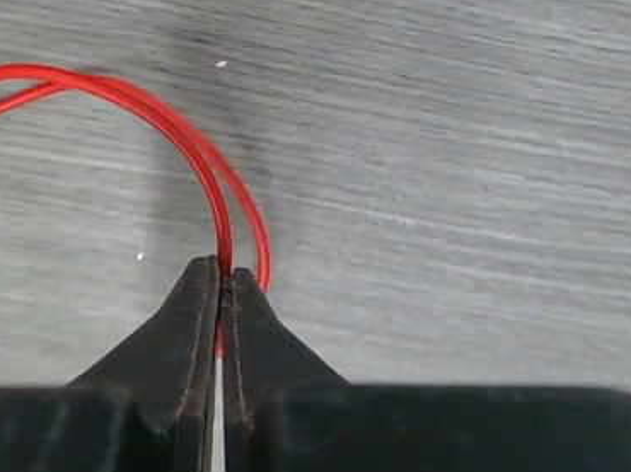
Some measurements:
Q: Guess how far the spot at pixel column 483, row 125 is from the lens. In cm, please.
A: About 18.2 cm from the camera.
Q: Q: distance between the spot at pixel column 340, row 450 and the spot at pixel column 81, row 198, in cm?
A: Looks like 15.9 cm.
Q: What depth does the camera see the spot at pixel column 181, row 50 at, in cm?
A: I'd estimate 16.7 cm.
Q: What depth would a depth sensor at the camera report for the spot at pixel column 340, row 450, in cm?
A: Somewhere near 3.4 cm.
